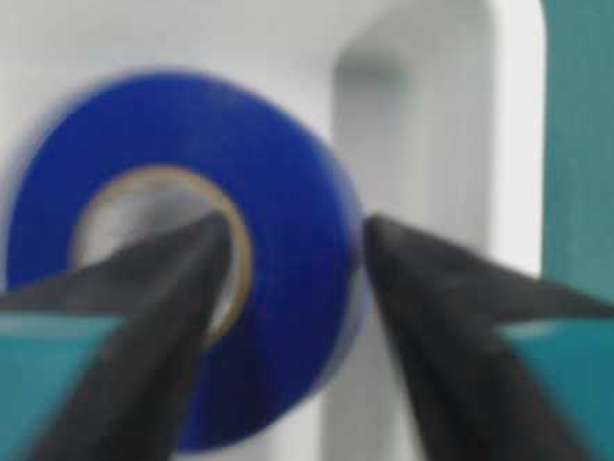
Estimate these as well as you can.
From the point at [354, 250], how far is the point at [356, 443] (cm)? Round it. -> 5 cm
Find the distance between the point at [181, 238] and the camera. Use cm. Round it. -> 15 cm
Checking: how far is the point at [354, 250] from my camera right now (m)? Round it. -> 0.18 m
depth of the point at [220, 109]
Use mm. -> 185 mm
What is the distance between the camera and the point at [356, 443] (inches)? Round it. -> 8 in
